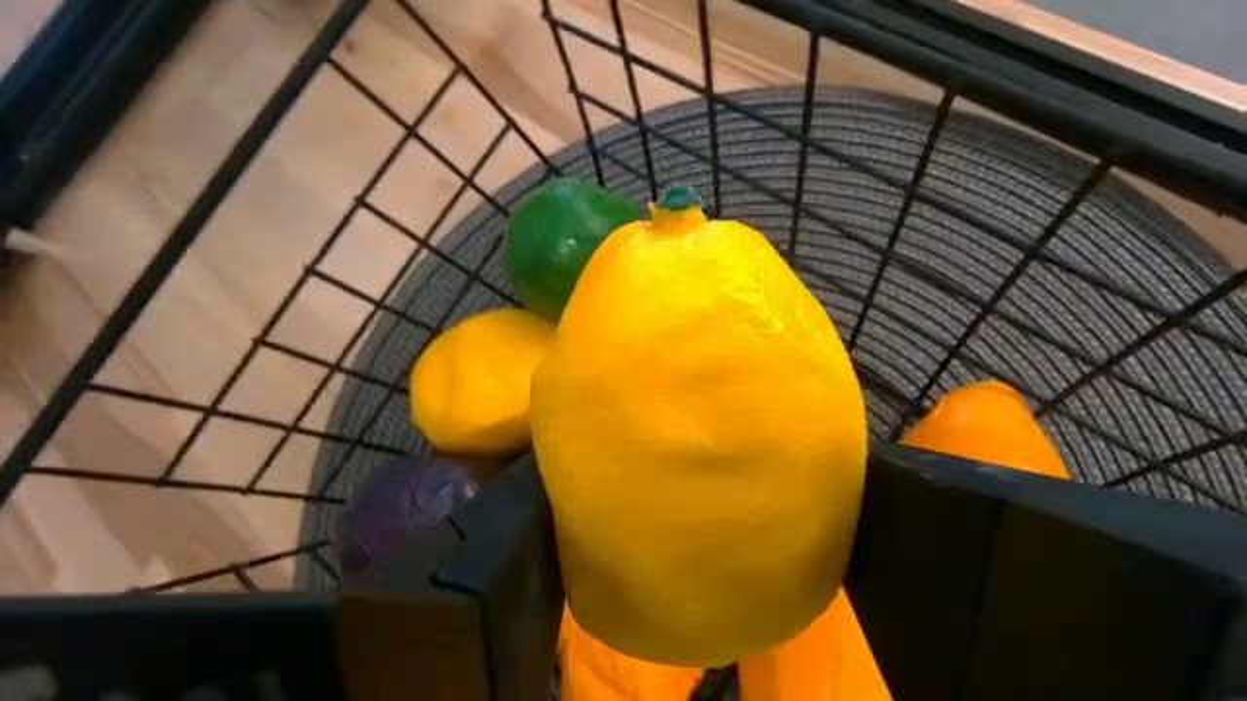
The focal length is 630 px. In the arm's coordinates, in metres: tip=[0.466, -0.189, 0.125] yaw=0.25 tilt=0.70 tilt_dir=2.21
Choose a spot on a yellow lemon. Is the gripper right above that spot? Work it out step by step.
Yellow lemon: pixel (704, 448)
Going straight down, the gripper lands at: (695, 458)
Offset right in the picture ≈ 0.008 m
Offset up in the picture ≈ -0.002 m
Picture right, in the arm's axes = (cos(yaw), sin(yaw)) = (cos(0.25), sin(0.25)) = (0.969, 0.247)
Picture up, in the arm's axes = (-sin(yaw), cos(yaw)) = (-0.247, 0.969)
Move = offset right * picture right + offset up * picture up = 0.008 * (0.969, 0.247) + (-0.002) * (-0.247, 0.969) = (0.008, 0.000) m
Goal = tip + move = (0.466, -0.189) + (0.008, 0.000) = (0.474, -0.189) m
Length of the move = sqrt(0.008^2 + 0.000^2) = 0.008 m
Lined up (within 0.02 m)? 0.008 < 0.02, so yes
